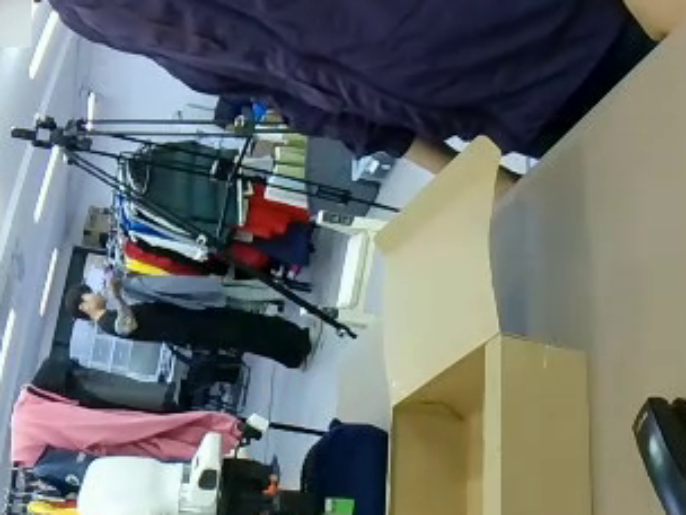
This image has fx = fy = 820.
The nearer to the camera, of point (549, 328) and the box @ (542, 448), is the box @ (542, 448).
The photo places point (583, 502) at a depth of 60 cm.
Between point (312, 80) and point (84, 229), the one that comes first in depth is point (312, 80).
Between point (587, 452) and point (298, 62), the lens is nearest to point (587, 452).
